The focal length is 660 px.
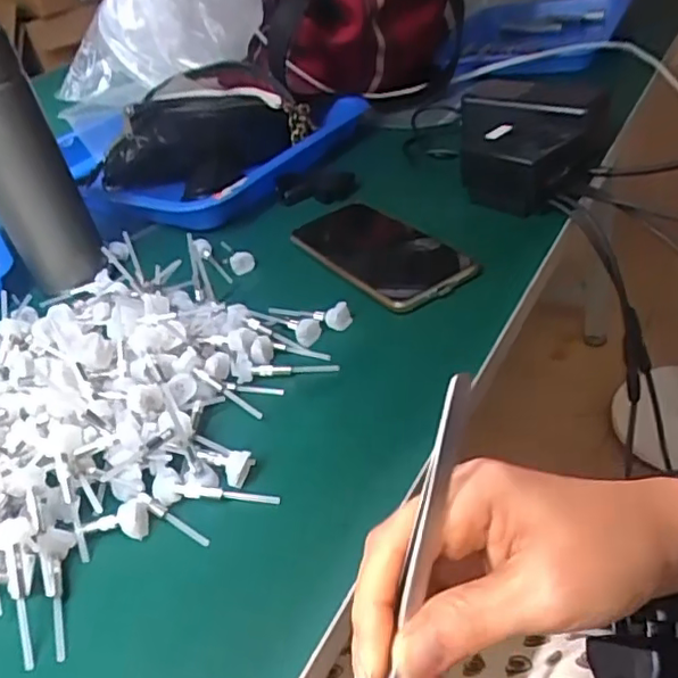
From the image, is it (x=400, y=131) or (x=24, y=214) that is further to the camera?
(x=400, y=131)

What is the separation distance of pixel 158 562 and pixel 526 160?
38.2 centimetres

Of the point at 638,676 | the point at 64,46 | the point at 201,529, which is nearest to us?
the point at 638,676

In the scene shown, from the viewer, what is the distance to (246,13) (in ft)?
2.52

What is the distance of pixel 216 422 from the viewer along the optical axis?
397 mm

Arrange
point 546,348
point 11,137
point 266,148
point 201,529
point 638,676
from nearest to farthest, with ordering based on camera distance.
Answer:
point 638,676, point 201,529, point 11,137, point 266,148, point 546,348

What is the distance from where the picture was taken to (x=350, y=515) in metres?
0.34

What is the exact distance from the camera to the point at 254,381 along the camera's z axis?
1.393 feet

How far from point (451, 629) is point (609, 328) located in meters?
1.38

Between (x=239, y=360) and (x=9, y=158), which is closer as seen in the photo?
(x=239, y=360)

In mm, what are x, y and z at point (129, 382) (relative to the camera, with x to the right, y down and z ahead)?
(-127, 26, 397)

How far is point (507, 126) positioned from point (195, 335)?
0.32m

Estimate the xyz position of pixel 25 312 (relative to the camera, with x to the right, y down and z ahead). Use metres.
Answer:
(-0.257, -0.022, 0.540)

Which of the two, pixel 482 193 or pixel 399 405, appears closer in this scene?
pixel 399 405

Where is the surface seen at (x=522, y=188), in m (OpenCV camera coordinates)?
(0.144, -0.118, 0.516)

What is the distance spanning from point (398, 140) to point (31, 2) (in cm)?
191.4

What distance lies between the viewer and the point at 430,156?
0.61m

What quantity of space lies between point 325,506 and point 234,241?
306mm

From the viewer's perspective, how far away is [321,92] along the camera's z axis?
746 millimetres

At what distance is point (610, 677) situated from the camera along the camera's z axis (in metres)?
0.28

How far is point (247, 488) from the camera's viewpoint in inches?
13.94

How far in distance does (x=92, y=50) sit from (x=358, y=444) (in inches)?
35.59

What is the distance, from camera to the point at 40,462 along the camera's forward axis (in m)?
0.34
